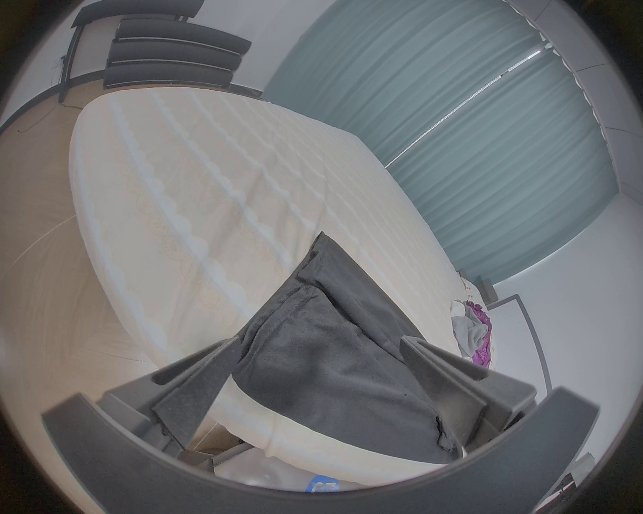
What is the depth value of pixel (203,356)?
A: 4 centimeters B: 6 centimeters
B: 6 centimeters
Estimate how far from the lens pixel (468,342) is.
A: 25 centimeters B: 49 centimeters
B: 49 centimeters
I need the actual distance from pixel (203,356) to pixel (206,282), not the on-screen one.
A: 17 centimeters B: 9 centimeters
B: 9 centimeters
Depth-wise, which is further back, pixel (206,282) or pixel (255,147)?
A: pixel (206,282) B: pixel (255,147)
B: pixel (255,147)
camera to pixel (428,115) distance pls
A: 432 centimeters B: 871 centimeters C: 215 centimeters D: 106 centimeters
D: 106 centimeters
